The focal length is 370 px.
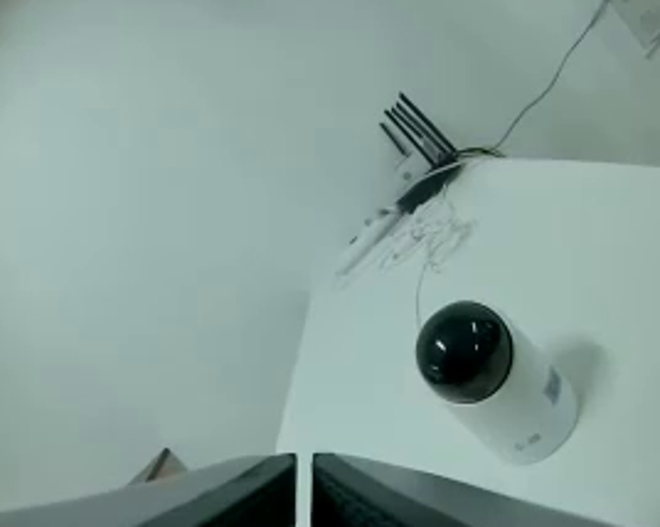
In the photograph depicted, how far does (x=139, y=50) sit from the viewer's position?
1031mm

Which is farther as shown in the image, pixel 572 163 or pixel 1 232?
pixel 1 232

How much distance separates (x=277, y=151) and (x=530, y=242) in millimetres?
869

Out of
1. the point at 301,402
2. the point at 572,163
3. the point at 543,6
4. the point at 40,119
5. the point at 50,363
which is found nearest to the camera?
the point at 572,163

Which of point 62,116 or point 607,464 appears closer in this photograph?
point 607,464

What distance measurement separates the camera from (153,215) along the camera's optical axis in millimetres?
1163

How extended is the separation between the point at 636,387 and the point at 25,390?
1990 millimetres

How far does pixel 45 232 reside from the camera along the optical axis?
45.98 inches

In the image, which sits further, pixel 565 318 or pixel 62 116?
pixel 62 116

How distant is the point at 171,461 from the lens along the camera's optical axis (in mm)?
1382

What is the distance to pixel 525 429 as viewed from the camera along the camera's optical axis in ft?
0.70

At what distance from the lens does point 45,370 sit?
4.274ft

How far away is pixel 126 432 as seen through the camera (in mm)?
1377

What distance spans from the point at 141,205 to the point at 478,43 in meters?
1.19

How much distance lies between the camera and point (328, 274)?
117.6 centimetres

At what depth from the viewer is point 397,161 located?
3.657ft

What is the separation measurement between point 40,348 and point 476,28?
6.487 feet

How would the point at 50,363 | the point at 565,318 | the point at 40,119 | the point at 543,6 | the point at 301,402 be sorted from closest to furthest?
1. the point at 565,318
2. the point at 301,402
3. the point at 543,6
4. the point at 40,119
5. the point at 50,363

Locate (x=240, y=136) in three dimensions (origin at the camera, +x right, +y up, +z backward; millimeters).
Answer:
(-276, 396, -1107)

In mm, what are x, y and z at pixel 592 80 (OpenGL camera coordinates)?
(743, 518, -882)

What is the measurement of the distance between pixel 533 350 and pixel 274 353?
45.01 inches

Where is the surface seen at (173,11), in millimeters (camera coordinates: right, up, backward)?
(-487, 810, -1002)

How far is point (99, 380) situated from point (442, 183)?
144.4 cm
